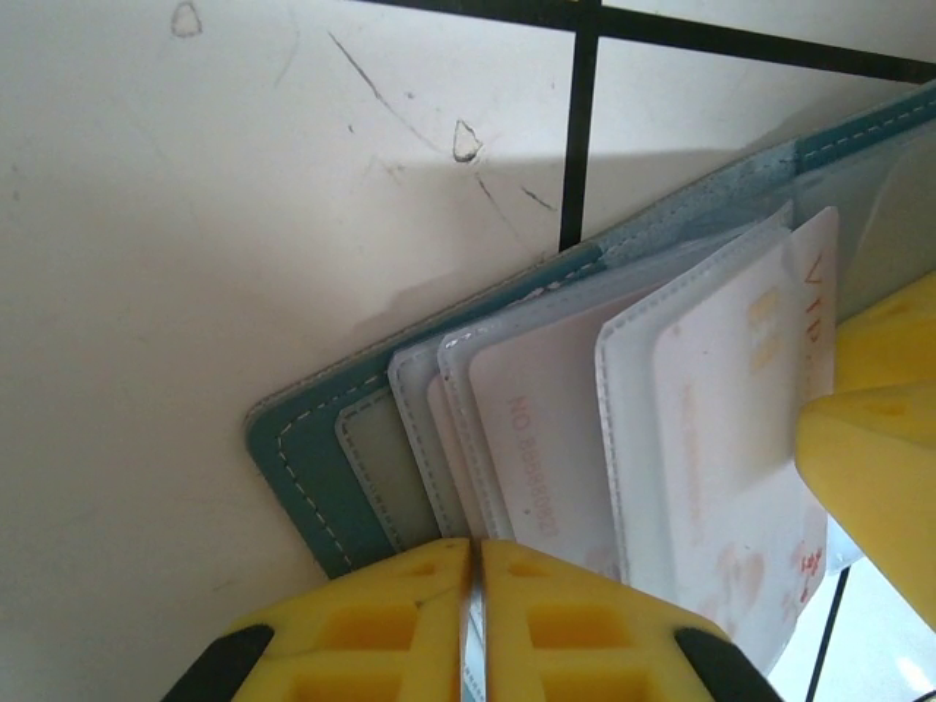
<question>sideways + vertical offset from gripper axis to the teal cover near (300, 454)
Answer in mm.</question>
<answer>left 24 mm, up 25 mm</answer>
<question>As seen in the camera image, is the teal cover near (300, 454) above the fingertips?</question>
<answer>yes</answer>
